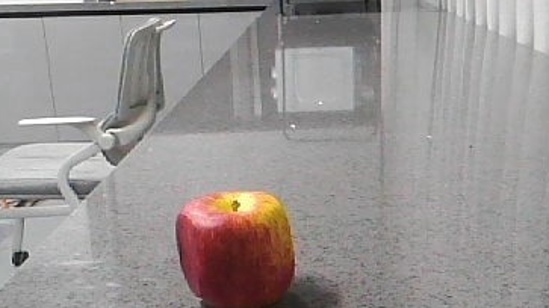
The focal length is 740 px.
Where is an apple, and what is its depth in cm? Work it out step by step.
Location: (233, 234)
Opposite edges: (180, 258), (293, 244)
Size in the image = sqrt((293 - 180)^2 + (258 - 244)^2) = 114 px
True size ≈ 6.7 cm
Depth = focal length * true size / size in the image = 740 * 6.7 / 114 = 43.5 cm
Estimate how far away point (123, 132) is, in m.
2.21
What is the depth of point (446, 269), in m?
0.50
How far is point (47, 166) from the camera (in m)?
2.39
